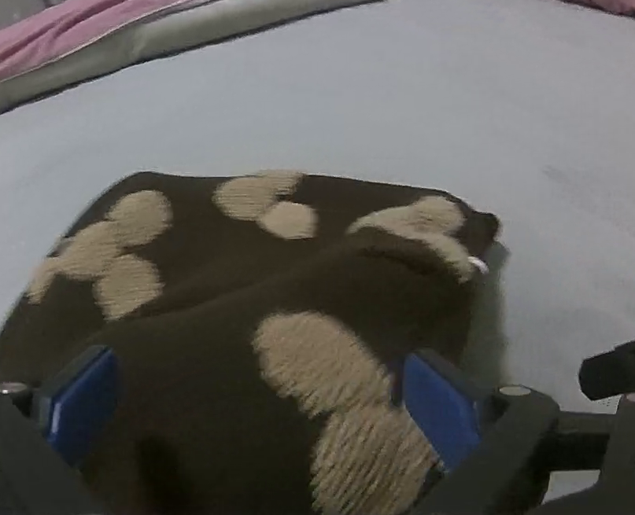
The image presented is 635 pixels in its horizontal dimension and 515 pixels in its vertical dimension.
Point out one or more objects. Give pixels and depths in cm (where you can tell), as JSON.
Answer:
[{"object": "pale blue bed", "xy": [490, 115], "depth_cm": 55.0}, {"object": "dark brown fleece garment", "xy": [223, 304]}]

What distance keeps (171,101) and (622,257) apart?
606 mm

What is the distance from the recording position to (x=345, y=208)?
1.156 feet

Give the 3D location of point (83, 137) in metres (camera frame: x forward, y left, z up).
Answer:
(0.724, 0.311, 0.158)

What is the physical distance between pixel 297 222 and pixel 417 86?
364 mm

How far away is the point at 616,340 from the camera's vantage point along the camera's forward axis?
1.005 feet

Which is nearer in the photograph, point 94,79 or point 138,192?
point 138,192

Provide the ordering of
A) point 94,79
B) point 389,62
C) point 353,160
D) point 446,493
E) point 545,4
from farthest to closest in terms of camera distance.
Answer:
point 94,79 > point 545,4 > point 389,62 > point 353,160 > point 446,493

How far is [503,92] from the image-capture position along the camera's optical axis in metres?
0.59

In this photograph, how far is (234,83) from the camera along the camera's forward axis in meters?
0.76

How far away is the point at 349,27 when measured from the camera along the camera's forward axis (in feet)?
2.86

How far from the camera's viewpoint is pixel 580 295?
0.34 meters

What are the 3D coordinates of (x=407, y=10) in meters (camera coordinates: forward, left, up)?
(0.894, -0.155, 0.402)

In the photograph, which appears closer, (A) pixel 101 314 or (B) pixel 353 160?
(A) pixel 101 314

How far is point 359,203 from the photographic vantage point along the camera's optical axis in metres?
0.35

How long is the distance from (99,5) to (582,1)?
843 mm

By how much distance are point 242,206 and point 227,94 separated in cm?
42.5

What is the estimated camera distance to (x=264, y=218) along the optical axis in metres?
0.35
